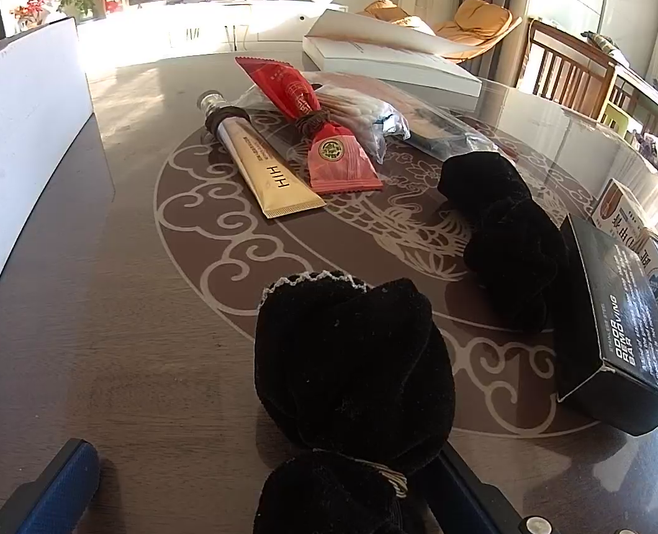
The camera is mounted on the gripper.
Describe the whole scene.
A shiny brown table with a round, pale scroll pattern is seen from a gripper, whose dark jaws show at the bottom edge. Black velvety cloth bundles lie in front and to the right, with two tubes and a clear plastic bag further back and small boxes along the right side. Behind the table is a bright room with wooden chairs, a tan seat and white furniture.

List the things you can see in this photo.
A table holds black velvety cloth items, a gold tube, a red and pink tube, a clear plastic bag, some boxes and a white object at the left, with chairs in the background.

Is the distance from the camera to the table at (141, 351) greater than the distance to the surface at (85, 80)? Write 1 for yes and 0 for no.
0

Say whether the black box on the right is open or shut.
It looks shut.

